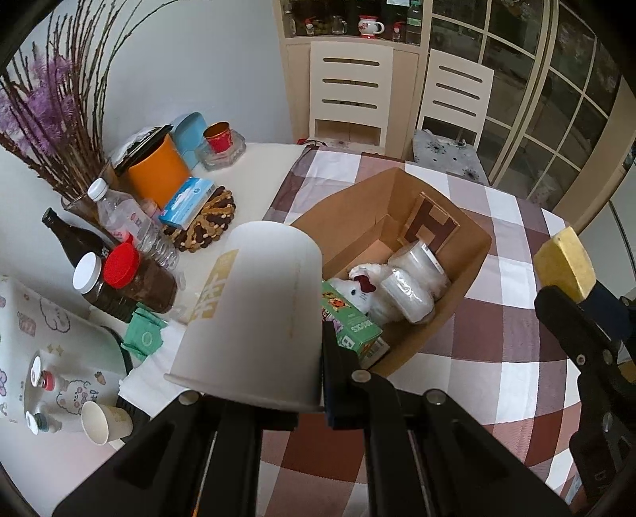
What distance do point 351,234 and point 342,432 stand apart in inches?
10.60

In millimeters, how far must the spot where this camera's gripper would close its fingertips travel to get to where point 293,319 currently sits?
46

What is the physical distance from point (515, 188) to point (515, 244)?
5.509ft

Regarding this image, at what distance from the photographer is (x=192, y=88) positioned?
1.637 feet

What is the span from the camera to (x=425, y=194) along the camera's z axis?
256 mm

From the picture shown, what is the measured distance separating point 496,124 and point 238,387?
1.78 meters

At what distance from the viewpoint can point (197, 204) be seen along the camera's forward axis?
17.36 inches

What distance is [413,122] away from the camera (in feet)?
3.24

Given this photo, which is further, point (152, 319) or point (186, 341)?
point (152, 319)

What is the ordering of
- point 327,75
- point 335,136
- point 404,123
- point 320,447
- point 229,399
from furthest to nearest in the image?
1. point 335,136
2. point 404,123
3. point 327,75
4. point 320,447
5. point 229,399

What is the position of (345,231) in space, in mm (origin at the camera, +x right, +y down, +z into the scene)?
(42, -43, 300)

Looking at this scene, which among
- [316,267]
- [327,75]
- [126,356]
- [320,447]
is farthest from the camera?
[327,75]

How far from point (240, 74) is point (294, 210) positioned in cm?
66.2

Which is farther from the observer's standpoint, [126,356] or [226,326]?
[126,356]

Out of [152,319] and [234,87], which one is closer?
[152,319]

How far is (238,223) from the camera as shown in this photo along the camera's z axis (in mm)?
453

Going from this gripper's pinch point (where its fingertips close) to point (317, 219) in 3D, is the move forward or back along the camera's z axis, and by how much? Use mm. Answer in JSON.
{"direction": "forward", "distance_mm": 122}

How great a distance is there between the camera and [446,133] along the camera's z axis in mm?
1091

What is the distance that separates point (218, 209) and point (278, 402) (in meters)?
0.45

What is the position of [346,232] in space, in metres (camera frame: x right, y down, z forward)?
(0.044, -0.043, 0.303)

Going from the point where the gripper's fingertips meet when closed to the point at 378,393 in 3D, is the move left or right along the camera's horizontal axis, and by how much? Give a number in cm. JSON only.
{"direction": "right", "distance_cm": 2.2}

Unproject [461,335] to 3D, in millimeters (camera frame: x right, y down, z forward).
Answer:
(234, 108, 320)

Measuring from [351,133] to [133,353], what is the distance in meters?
1.25

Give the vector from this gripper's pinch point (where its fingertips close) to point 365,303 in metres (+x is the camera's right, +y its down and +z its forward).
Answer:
(0.064, 0.009, 0.155)

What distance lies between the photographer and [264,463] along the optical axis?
10.07 inches

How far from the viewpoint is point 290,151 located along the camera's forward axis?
55.0cm

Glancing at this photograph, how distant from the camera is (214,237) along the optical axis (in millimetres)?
431
